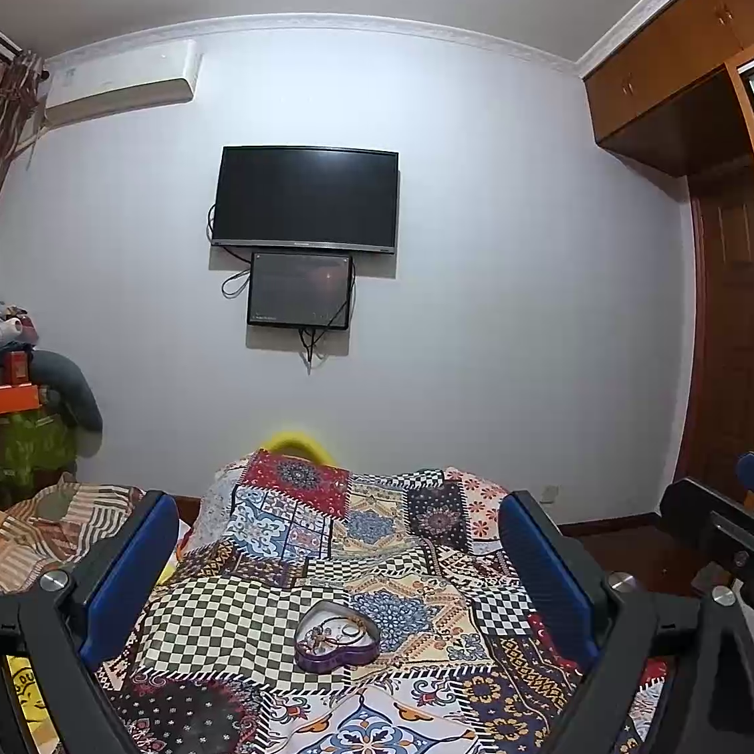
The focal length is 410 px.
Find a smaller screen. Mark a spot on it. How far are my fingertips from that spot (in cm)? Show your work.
Where the fingertips would meet: at (337, 488), depth ~ 13.1 cm
Smaller screen: at (299, 290), depth ~ 154.6 cm
Forward = object depth - fingertip depth = 154.6 - 13.1 = 141.5 cm
Right of the fingertips ~ -14.9 cm
Down from the fingertips ~ -38.3 cm
Total distance = sqrt(forward**2 + right**2 + down**2) = sqrt(141.5**2 + (-14.9)**2 + (-38.3)**2) = 147.3 cm
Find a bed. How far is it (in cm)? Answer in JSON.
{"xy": [218, 626], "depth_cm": 41.8}
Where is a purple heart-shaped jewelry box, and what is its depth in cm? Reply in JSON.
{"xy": [336, 640], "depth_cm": 41.0}
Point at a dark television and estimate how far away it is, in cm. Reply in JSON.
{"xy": [306, 198], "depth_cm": 150.3}
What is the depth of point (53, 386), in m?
1.387
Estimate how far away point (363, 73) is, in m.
1.501
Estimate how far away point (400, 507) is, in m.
0.944
